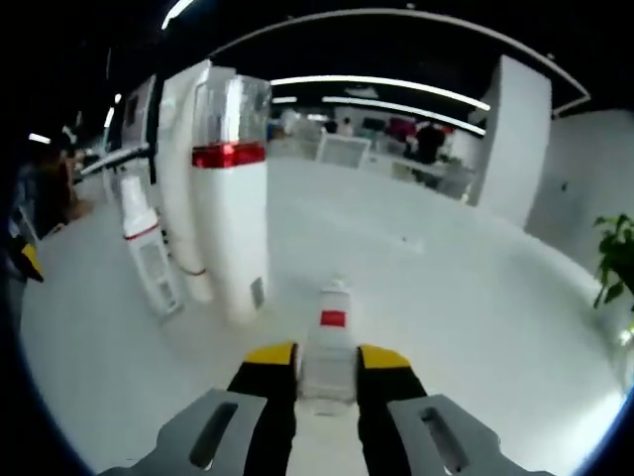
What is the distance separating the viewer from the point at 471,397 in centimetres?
10.4

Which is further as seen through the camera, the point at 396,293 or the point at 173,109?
the point at 396,293

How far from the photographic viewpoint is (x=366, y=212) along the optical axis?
1.316 feet

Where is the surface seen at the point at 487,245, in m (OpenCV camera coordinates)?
(0.348, -0.007, 0.368)

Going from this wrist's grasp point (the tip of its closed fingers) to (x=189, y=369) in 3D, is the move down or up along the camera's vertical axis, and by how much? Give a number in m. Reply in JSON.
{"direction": "down", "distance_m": 0.028}

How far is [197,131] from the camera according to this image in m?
0.093

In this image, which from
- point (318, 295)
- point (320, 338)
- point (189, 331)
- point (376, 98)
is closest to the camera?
point (320, 338)

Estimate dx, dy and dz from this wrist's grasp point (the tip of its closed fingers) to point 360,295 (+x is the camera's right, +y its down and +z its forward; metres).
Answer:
(0.018, -0.010, 0.072)

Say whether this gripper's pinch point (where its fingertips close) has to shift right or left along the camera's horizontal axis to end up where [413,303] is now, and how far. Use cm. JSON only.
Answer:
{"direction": "right", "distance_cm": 7.3}

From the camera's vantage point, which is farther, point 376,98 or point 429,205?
point 376,98

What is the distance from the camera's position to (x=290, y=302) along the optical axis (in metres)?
0.179

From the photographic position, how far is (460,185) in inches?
62.00

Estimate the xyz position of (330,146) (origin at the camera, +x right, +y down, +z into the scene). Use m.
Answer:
(0.006, -0.811, 1.533)

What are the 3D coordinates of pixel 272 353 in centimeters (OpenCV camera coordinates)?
(-2.7, 5.0, 8.8)

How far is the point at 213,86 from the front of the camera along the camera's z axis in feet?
0.247

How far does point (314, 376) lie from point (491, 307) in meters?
0.237

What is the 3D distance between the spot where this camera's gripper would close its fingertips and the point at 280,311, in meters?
0.066

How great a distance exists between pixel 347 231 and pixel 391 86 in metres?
4.271

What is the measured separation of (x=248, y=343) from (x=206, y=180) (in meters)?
0.114

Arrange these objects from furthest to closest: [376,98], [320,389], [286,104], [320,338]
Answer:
1. [286,104]
2. [376,98]
3. [320,338]
4. [320,389]

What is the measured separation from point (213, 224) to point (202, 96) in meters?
0.081

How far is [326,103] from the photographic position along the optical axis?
3.630 meters

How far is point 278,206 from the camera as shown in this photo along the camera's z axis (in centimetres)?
37.4

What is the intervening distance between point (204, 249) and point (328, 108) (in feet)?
14.997

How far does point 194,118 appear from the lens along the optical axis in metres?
0.090

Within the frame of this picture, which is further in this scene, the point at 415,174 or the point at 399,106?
the point at 399,106

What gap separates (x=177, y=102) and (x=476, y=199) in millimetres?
2697
